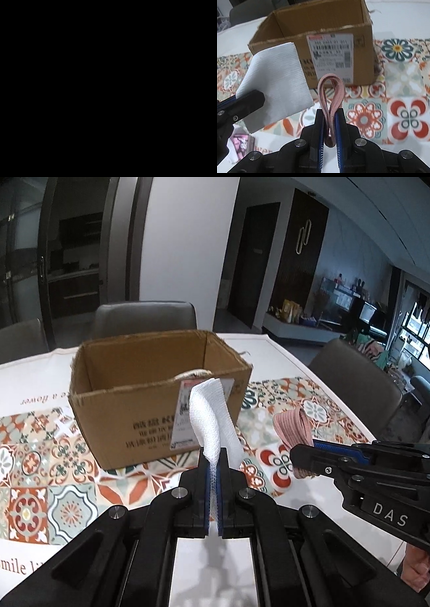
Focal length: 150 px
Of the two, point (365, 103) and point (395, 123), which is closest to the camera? Closer: point (395, 123)
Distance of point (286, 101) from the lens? Roughly 160mm.
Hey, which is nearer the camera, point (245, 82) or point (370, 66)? Point (245, 82), I think.
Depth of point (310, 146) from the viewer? Maybe 79mm.
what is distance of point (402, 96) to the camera Maybe 280mm.
